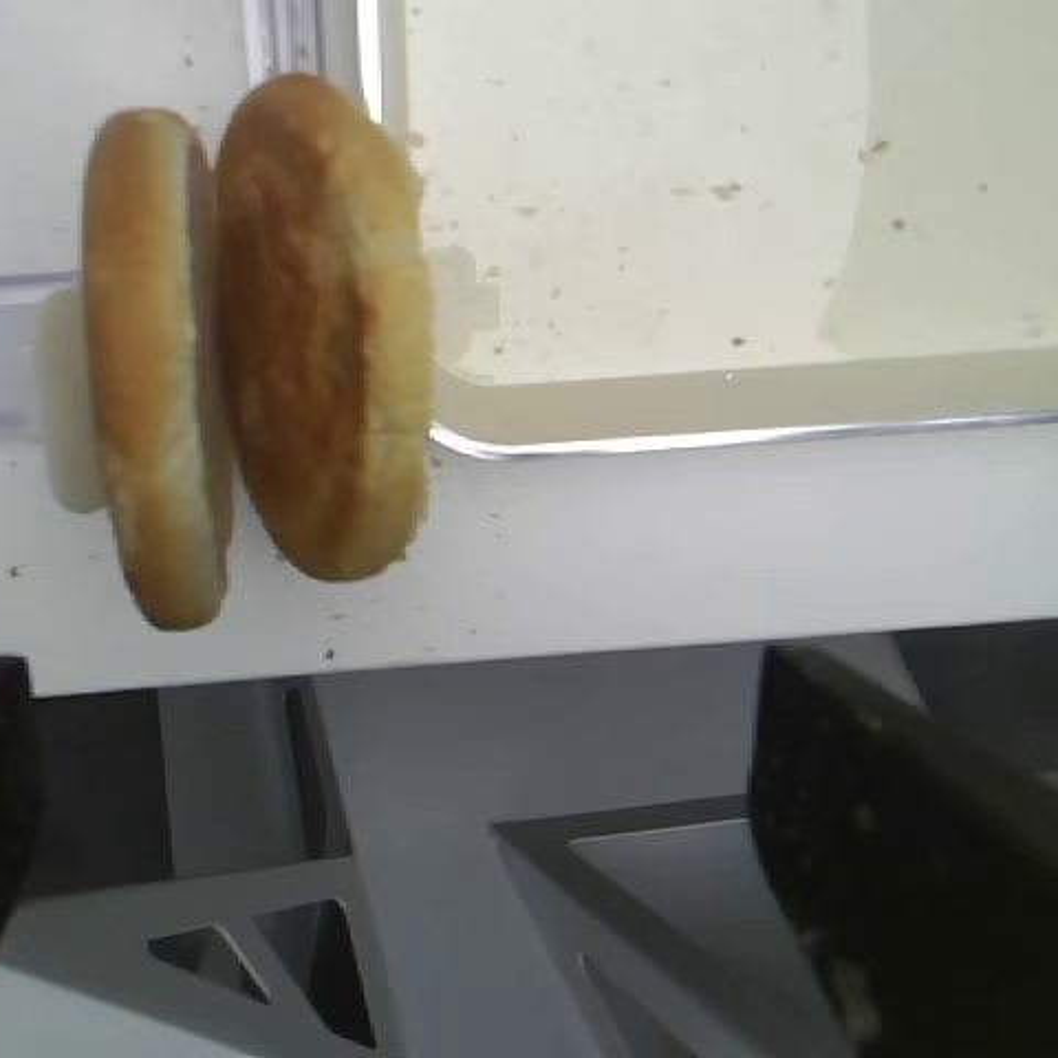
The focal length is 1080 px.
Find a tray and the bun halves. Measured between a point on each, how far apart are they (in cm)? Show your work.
Tray: at (675, 408), depth: about 23.6 cm
Bun halves: at (267, 353), depth: about 19.8 cm
Difference in the image plane: about 8.5 cm
Depth difference = 23.6 - 19.8 = 3.8 cm
Straight-line distance = sqrt(difference in the image plane^2 + depth difference^2) = sqrt(8.5^2 + 3.8^2) = 9.3 cm
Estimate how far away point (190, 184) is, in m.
0.163
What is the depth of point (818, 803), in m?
0.095
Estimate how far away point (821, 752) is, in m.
0.097
